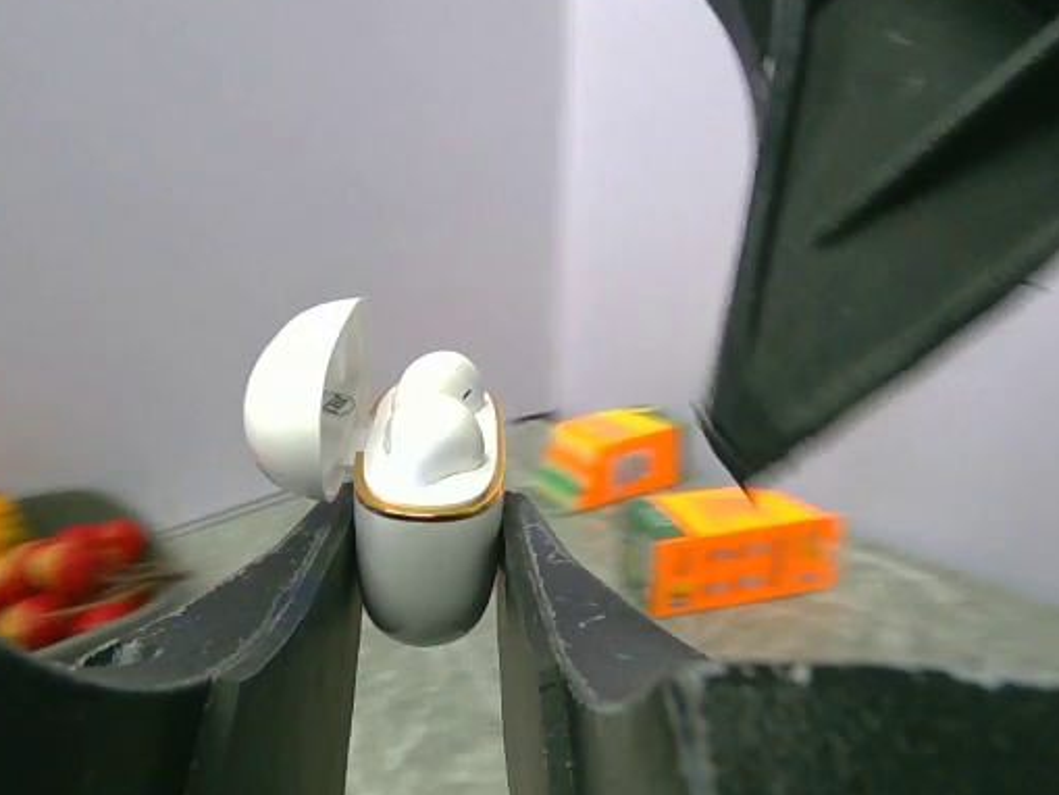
Q1. What is the depth value of the small white earbud at (446, 373)? Roughly is fine.
A1. 13 cm

Q2. Okay, and how long is the lid? Roughly is fine.
A2. 3 cm

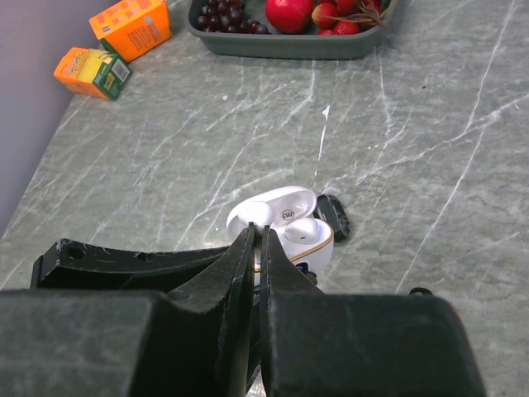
Q3. What is the depth value of the white earbud at (302, 231)? Roughly is fine.
A3. 17 cm

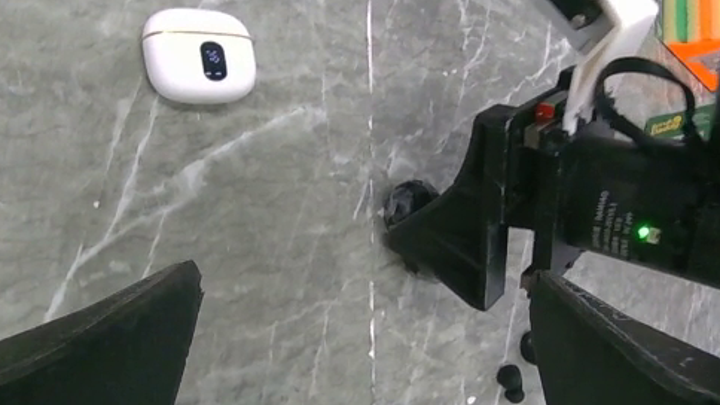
Q4. What is the depth value of the white charging case? Roughly is fine.
A4. 27 cm

